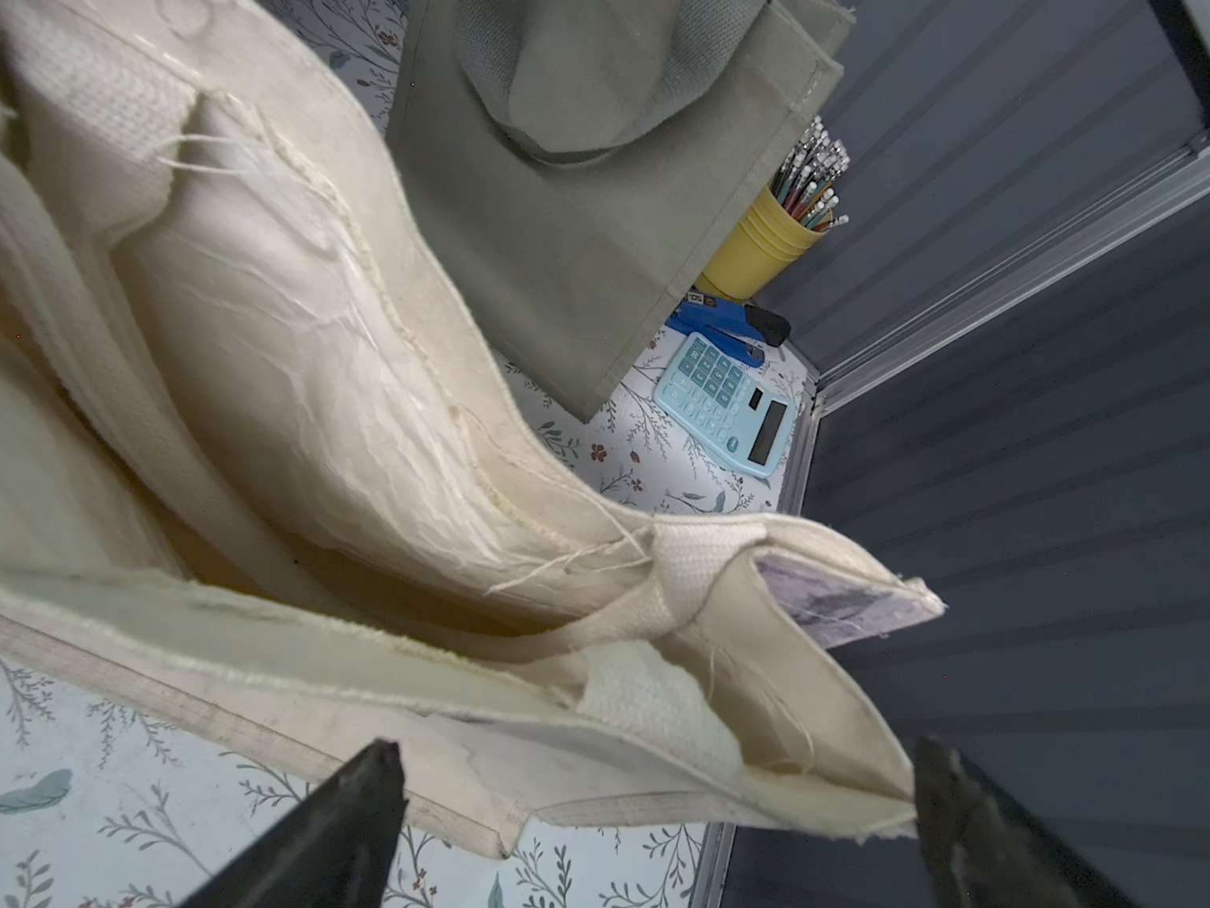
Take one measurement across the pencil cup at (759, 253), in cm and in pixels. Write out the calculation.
Real size ≈ 10.9 cm
Opposite edges: (726, 298), (789, 215)
Apparent size = √((789 - 726)² + (298 - 215)²) = 104 px
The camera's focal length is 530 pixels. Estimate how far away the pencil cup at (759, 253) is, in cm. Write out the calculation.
Depth = focal length · real size / apparent size = 530 · 10.9 / 104 = 55.5 cm
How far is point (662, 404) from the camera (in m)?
0.535
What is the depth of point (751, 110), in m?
0.303
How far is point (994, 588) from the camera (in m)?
0.432
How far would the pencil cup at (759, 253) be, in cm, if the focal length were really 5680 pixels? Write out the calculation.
Depth = focal length · real size / apparent size = 5680 · 10.9 / 104 = 595.3 cm
